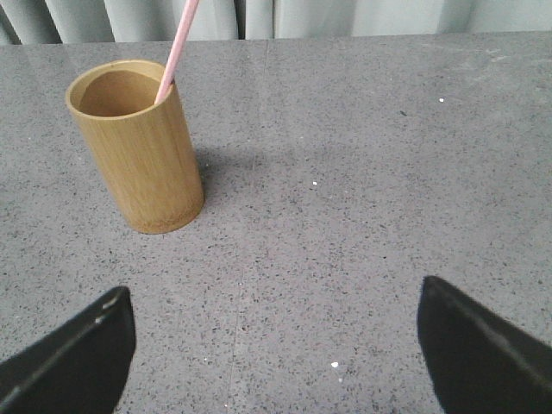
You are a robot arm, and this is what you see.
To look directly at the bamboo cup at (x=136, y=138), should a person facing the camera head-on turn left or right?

right

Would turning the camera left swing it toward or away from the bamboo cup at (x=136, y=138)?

toward

